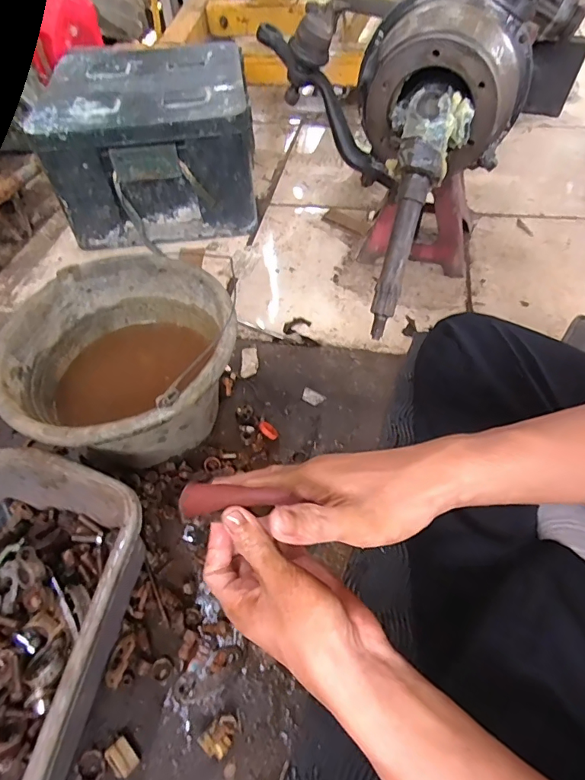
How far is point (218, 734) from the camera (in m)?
0.403
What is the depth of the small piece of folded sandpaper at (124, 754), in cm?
40.1
